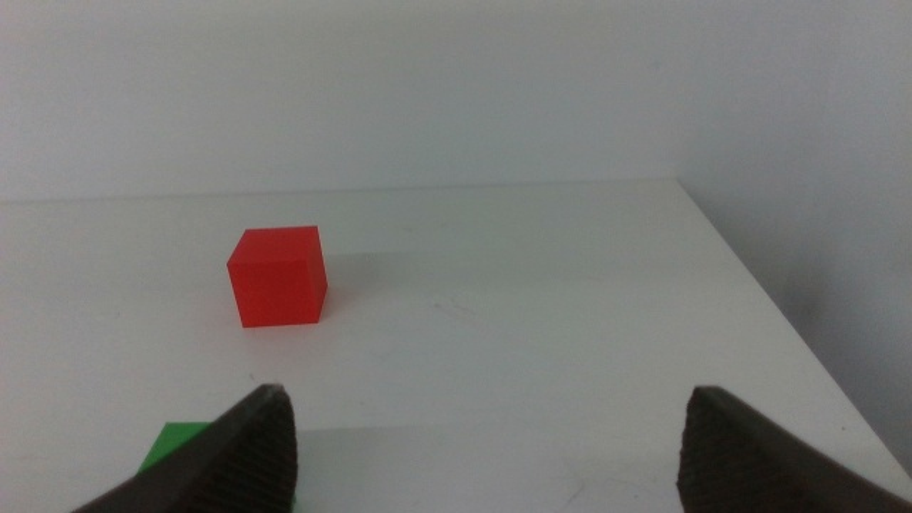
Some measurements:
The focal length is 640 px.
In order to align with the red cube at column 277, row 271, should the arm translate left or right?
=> left
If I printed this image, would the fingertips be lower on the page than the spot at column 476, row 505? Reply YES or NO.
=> NO
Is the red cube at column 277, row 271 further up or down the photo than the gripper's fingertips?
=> up
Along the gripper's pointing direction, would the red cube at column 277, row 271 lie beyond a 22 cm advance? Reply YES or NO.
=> YES
